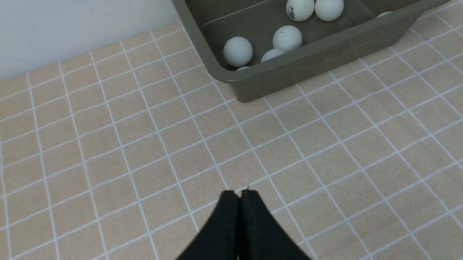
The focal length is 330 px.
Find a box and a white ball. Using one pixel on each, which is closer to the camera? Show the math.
Box: pixel (341, 40), depth ≈ 34.5 cm
White ball: pixel (238, 47), depth ≈ 42.6 cm
Depths: 34.5 < 42.6
Closer: box
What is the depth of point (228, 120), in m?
0.41
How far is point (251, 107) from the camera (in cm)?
42.0
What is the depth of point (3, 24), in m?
0.42
